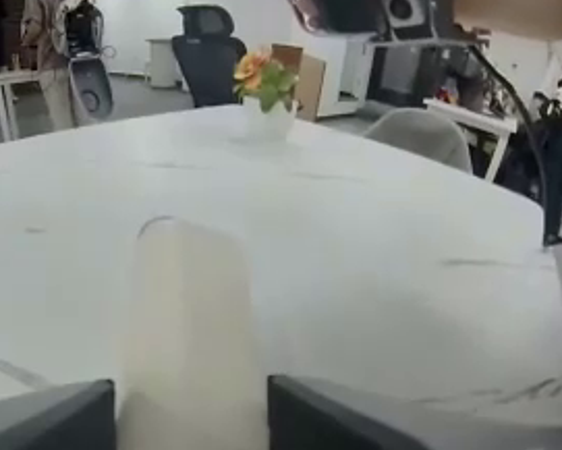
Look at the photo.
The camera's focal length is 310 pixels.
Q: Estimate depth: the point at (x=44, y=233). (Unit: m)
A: Approximately 0.210 metres
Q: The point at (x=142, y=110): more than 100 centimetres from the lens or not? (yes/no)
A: Yes
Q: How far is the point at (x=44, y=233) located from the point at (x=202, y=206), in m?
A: Approximately 0.151 metres
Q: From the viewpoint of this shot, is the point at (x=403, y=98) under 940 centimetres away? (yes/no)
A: Yes
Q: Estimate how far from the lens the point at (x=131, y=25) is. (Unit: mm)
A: Approximately 4716 millimetres
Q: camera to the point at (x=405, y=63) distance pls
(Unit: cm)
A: Approximately 510.3 centimetres
